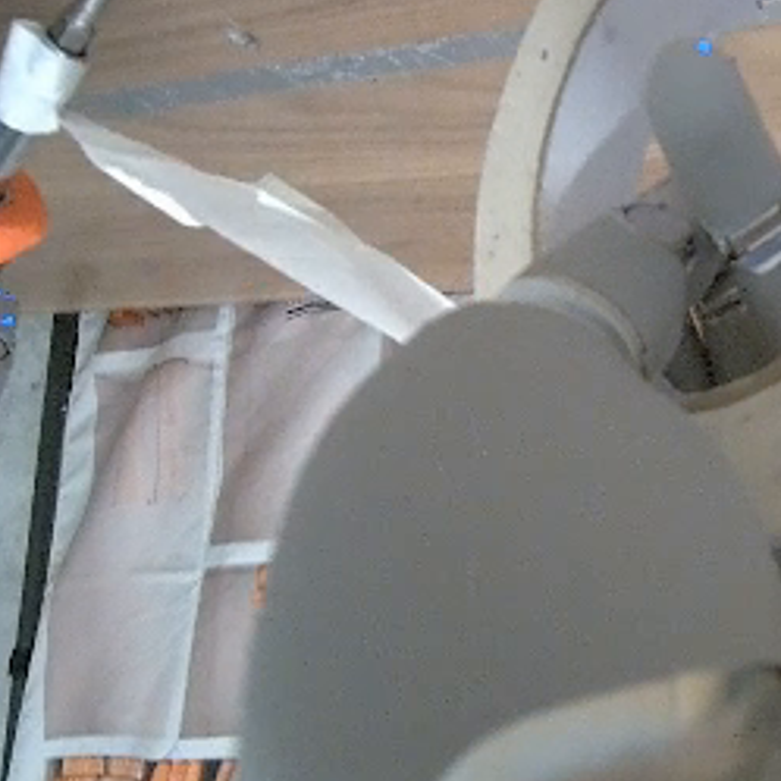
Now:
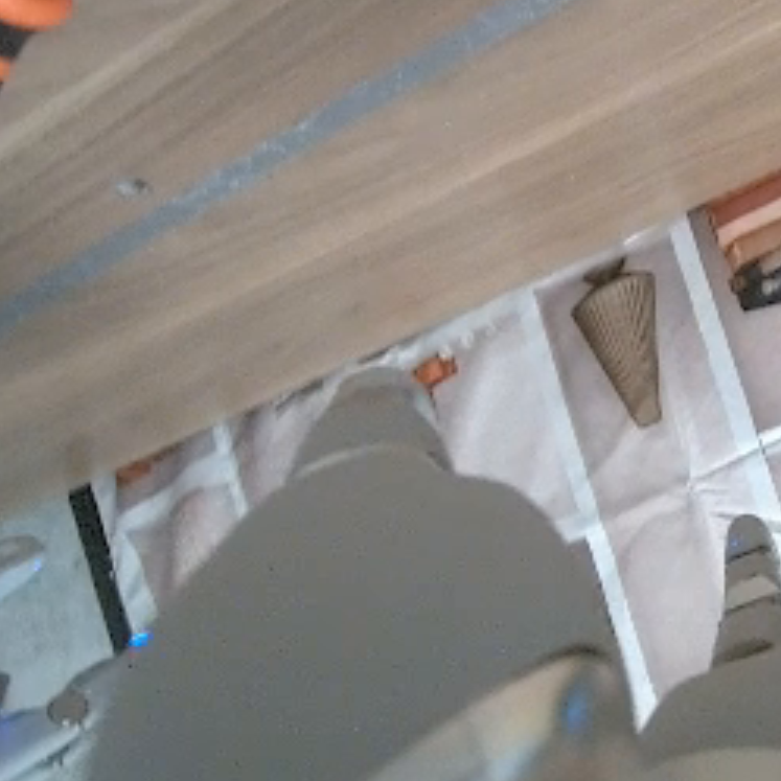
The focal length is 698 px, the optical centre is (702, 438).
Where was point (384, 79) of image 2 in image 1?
[518, 34]
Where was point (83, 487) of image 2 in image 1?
[71, 314]
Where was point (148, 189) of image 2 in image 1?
[256, 47]
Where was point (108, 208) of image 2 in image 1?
[212, 49]
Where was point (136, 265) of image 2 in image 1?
[214, 115]
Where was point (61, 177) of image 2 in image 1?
[178, 1]
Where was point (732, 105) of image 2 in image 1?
out of view
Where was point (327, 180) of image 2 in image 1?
[428, 108]
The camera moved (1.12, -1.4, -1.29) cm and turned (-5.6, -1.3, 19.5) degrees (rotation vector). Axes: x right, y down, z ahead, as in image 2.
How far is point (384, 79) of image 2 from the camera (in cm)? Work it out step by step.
Same point in image 1: (518, 34)
Lens distortion: small, but non-square pixels can throw off triangulation
Depth by eye ≈ 33.6 cm
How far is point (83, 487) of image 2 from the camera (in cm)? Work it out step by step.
Same point in image 1: (71, 314)
Lens distortion: small, but non-square pixels can throw off triangulation
Depth by eye ≈ 76.0 cm
